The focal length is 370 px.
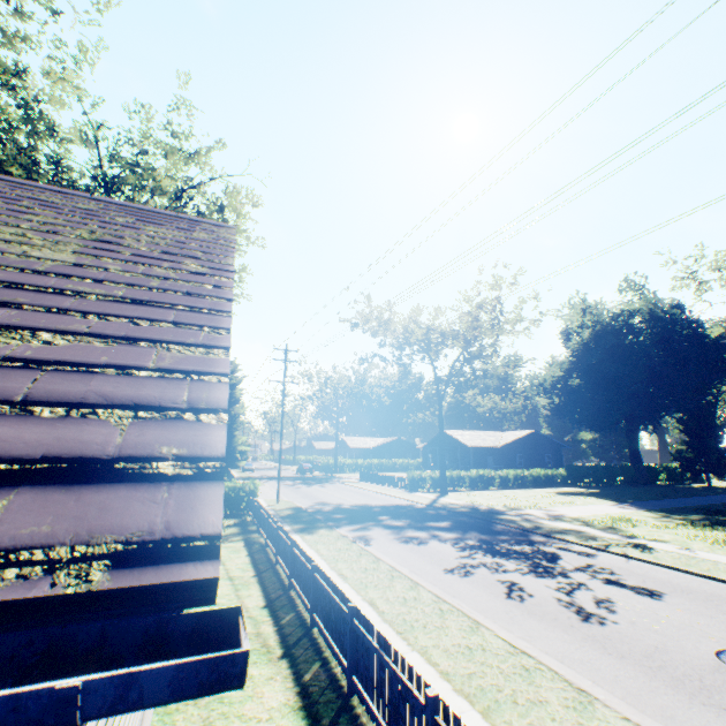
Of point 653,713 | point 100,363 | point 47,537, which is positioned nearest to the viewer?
point 47,537

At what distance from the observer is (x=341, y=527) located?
62.4 ft

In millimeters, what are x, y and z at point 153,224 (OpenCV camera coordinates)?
(-3042, -2017, 5379)

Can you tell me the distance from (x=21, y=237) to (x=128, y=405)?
298cm

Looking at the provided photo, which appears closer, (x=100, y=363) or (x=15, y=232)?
(x=100, y=363)

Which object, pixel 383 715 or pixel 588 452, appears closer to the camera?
pixel 383 715

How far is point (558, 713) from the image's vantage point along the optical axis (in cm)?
538

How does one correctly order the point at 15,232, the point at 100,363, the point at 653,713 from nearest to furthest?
the point at 100,363 → the point at 15,232 → the point at 653,713

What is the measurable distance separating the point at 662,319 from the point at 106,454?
178ft

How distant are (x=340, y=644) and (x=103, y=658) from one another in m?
7.21

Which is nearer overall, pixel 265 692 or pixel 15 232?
pixel 15 232

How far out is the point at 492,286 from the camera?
32.9m

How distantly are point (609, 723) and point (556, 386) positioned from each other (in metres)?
48.4

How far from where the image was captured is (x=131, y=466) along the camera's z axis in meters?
1.33

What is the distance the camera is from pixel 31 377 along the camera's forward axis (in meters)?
1.64

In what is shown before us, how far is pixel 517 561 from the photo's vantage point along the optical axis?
518 inches

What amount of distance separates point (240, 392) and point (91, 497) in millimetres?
51016

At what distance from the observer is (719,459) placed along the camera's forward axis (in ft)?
147

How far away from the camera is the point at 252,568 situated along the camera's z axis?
12.2 meters

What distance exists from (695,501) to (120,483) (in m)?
41.1

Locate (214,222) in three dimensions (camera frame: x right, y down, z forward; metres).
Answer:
(-2.68, -2.54, 6.70)

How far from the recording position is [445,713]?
12.4ft

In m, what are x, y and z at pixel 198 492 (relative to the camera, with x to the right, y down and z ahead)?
(-0.58, 0.46, 1.30)
